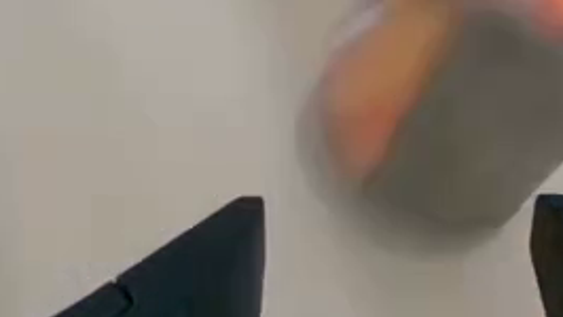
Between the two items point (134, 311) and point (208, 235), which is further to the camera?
point (208, 235)

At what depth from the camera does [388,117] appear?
6.78 inches

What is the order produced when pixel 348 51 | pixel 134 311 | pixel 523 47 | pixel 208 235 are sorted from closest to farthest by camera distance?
pixel 134 311 → pixel 208 235 → pixel 523 47 → pixel 348 51

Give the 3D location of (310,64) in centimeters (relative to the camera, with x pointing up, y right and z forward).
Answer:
(3.1, 1.0, 22.2)

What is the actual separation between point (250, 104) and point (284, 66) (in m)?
0.020

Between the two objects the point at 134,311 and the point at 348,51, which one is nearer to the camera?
the point at 134,311

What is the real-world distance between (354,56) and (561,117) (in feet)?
0.174

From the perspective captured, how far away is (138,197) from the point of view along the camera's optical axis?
0.609ft

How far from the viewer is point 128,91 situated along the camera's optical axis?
0.202 metres

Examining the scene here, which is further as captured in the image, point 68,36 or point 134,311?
point 68,36

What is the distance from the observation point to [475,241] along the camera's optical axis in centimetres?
20.0

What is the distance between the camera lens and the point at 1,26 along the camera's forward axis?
205 mm

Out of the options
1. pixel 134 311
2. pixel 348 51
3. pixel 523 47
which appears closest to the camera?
pixel 134 311

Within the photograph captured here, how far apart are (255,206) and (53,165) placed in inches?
3.96

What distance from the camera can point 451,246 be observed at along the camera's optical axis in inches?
7.80

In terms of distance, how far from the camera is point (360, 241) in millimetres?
193

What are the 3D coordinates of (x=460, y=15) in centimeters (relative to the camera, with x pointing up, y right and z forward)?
(3.0, 3.8, 13.9)

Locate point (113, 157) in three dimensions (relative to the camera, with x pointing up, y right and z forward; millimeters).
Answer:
(1, -45, 190)

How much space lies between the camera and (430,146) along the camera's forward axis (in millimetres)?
172

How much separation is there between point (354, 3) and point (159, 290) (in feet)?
0.609

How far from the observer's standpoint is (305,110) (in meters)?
0.211

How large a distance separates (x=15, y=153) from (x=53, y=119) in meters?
0.014

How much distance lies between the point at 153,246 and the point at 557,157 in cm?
10.9
